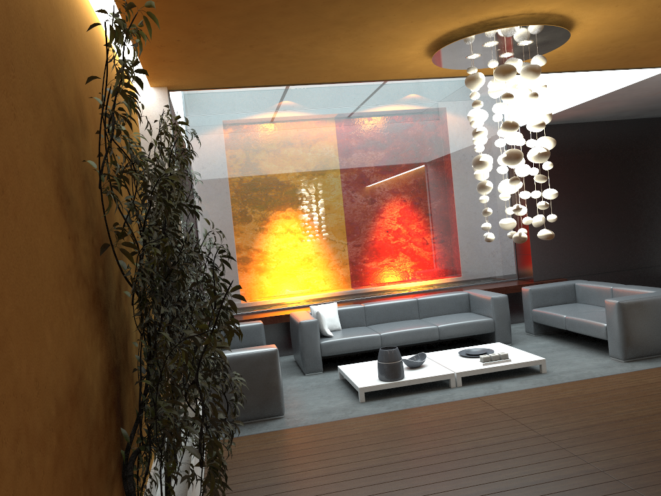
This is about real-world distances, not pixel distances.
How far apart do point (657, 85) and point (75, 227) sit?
22.3 feet

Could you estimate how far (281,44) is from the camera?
3934 millimetres

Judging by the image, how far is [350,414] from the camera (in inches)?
207

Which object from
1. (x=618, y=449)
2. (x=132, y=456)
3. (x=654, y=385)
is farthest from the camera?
(x=654, y=385)

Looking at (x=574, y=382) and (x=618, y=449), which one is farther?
(x=574, y=382)

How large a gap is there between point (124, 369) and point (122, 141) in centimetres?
153

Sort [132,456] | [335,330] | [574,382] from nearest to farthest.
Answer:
[132,456] < [574,382] < [335,330]

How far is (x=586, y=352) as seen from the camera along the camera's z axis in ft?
21.7

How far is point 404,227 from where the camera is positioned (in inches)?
351

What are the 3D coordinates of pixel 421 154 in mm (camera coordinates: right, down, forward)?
(1421, -1461, 8966)

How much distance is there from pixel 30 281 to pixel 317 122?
736cm

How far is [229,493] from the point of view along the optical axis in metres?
3.85

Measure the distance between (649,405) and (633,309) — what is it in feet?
5.26

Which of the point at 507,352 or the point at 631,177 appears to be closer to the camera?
the point at 507,352

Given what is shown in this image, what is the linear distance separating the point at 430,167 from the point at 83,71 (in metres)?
6.94

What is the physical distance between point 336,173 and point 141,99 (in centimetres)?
438

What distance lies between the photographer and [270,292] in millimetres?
8522

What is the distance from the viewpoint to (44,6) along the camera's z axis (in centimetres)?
205

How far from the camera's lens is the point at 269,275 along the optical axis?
8.52 m

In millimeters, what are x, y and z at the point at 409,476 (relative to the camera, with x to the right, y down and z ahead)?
(528, 1525, 3826)

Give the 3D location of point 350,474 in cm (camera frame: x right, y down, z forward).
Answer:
(14, 156, 395)

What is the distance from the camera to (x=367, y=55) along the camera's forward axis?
14.3 feet
